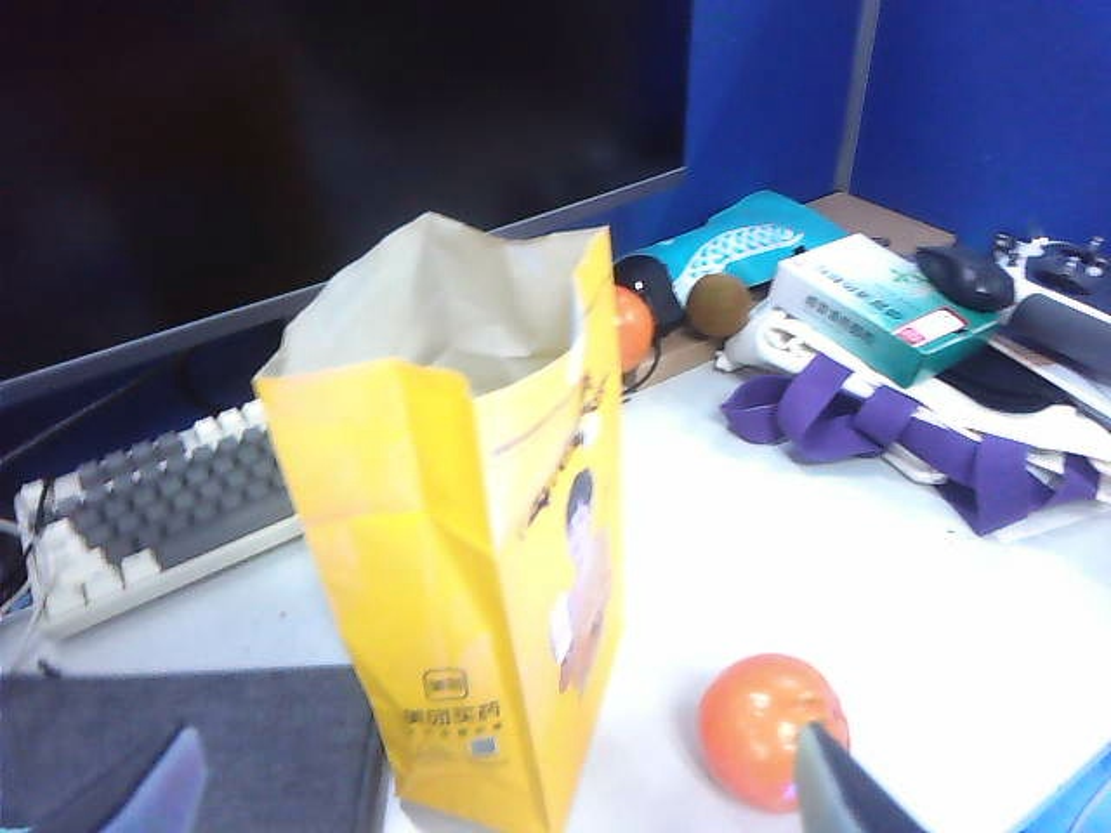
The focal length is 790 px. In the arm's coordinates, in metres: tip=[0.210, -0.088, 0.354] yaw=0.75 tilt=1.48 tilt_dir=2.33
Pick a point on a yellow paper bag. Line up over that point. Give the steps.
Yellow paper bag: at (441, 394)
Where the gripper would land: below the picture
Offset right in the picture ~ -0.042 m
Offset up in the picture ~ 0.166 m
Picture right, in the arm's axes = (cos(yaw), sin(yaw)) = (cos(0.75), sin(0.75)) = (0.732, 0.682)
Picture up, in the arm's axes = (-sin(yaw), cos(yaw)) = (-0.682, 0.732)
Move = offset right * picture right + offset up * picture up = -0.042 * (0.732, 0.682) + 0.166 * (-0.682, 0.732) = (-0.144, 0.093) m
Goal = tip + move = (0.210, -0.088) + (-0.144, 0.093) = (0.066, 0.005) m
Distance to move = sqrt((-0.144)**2 + 0.093**2) = 0.171 m
Lined up before the move (within 0.02 m)? 0.171 >= 0.02, so no
